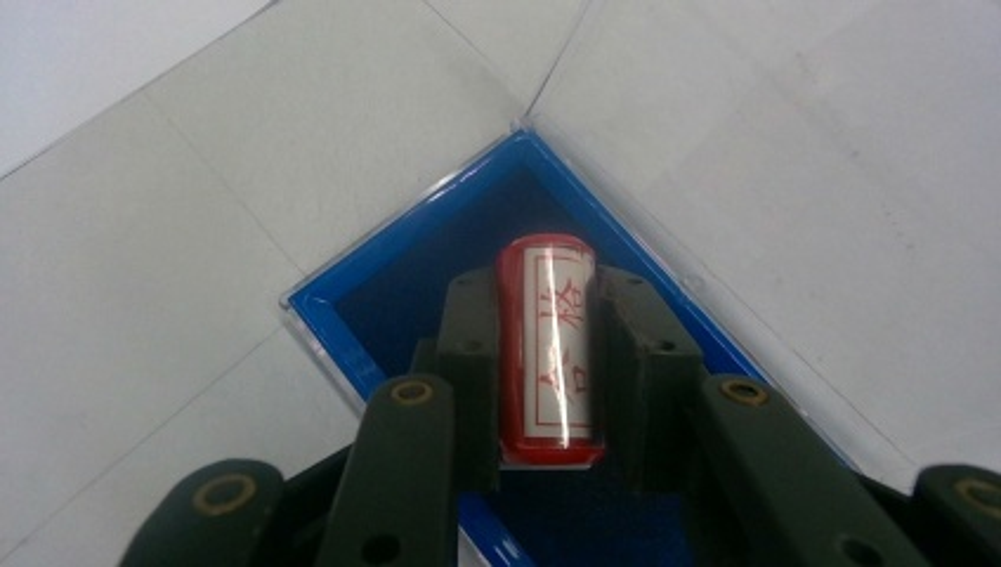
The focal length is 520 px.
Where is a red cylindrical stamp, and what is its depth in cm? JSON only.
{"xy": [546, 261], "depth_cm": 9.3}
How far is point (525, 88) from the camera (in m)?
0.172
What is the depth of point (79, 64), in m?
0.164
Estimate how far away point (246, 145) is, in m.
0.160
